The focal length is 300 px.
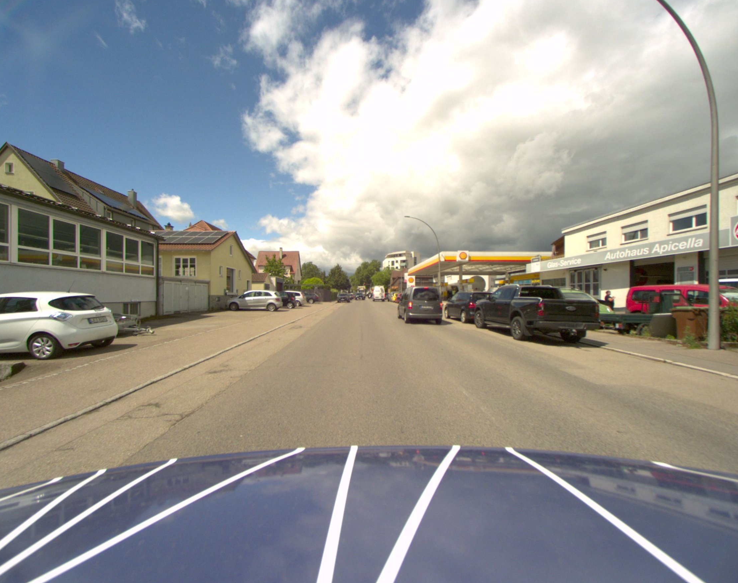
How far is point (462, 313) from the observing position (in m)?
15.7

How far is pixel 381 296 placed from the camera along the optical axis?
52115mm

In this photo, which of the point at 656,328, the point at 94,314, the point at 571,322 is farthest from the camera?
the point at 656,328

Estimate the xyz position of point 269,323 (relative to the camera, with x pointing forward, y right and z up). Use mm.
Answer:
(15359, -5211, -1676)

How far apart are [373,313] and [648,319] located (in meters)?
15.5

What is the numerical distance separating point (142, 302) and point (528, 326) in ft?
56.6

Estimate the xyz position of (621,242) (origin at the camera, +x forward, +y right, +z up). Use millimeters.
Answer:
(22864, 18175, 3539)

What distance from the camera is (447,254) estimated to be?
115ft

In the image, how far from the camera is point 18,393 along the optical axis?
4.78m

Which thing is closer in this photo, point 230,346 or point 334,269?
point 230,346

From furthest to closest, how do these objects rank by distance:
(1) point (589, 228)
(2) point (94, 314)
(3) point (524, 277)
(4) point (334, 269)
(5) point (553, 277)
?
(4) point (334, 269), (3) point (524, 277), (5) point (553, 277), (1) point (589, 228), (2) point (94, 314)

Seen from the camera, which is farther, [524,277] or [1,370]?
[524,277]

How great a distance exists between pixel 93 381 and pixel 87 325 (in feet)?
8.04

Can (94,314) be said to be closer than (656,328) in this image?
Yes

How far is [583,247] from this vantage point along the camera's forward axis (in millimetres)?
26669

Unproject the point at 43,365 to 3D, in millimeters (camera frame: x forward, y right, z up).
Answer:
(6291, -7206, -1639)

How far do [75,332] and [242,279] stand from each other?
21196 mm

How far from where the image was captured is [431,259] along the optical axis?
40.8m

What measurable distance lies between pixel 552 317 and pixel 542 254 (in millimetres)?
30655

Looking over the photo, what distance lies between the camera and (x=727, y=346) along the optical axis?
8300 mm

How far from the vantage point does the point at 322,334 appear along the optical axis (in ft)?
39.0

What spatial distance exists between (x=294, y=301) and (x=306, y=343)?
17.9 meters

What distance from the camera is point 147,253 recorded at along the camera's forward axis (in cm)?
1573
